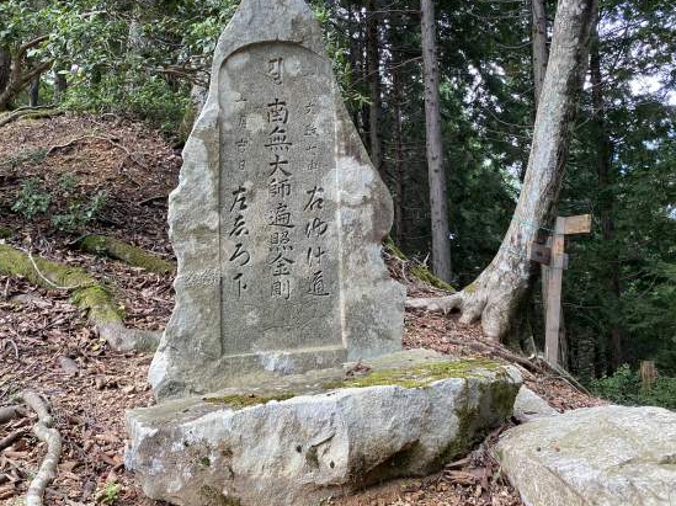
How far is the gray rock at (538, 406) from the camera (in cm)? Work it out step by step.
Edges: (520, 387), (556, 414)
True span ≈ 32.2 cm
Apparent span = √((556 - 520)² + (414 - 387)²) = 45 px
Focal length ≈ 570 px
Depth = focal length × true span / apparent span = 570 × 32.2 / 45 = 407.9 cm
